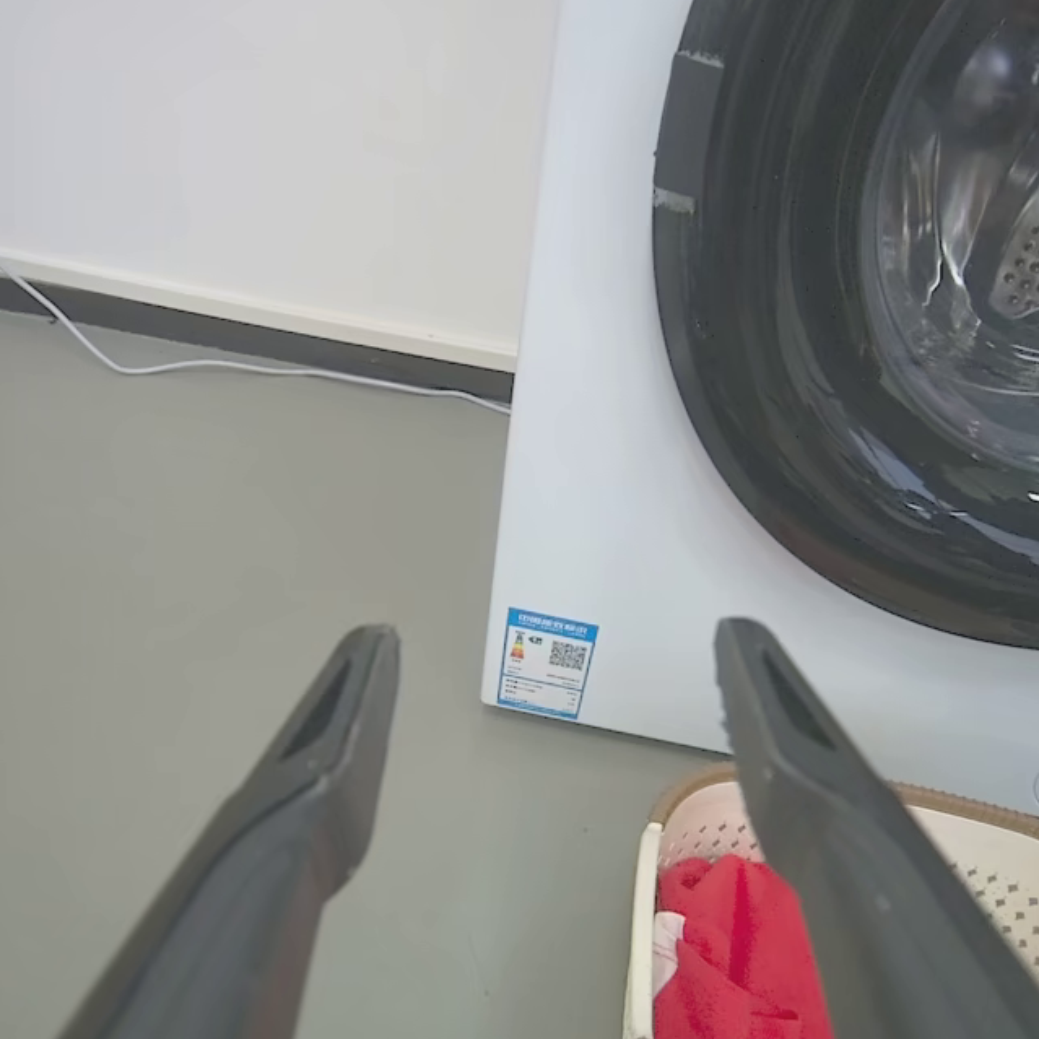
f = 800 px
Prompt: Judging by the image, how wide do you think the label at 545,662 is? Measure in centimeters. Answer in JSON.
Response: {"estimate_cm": 6.5}

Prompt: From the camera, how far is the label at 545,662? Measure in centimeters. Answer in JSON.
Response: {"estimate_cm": 60.2}

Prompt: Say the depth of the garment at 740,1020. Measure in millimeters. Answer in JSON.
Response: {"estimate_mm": 391}

